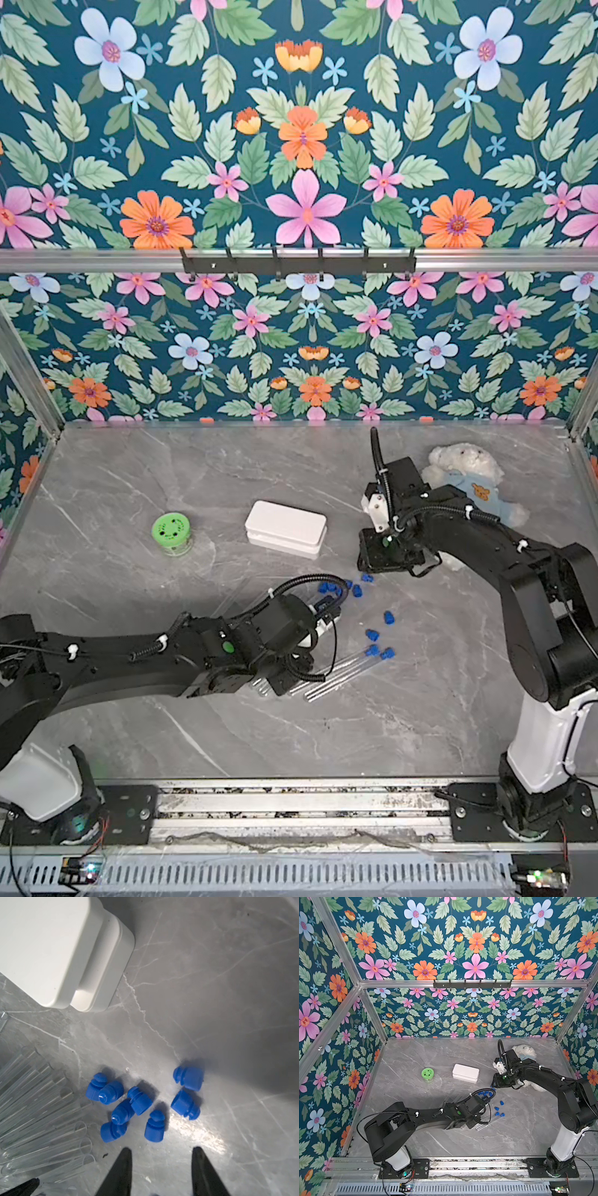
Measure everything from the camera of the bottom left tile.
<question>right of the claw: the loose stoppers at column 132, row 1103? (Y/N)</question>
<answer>N</answer>
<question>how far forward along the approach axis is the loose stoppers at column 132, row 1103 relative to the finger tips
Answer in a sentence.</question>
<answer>The gripper's remaining advance to be level with the loose stoppers at column 132, row 1103 is 5.3 cm.</answer>
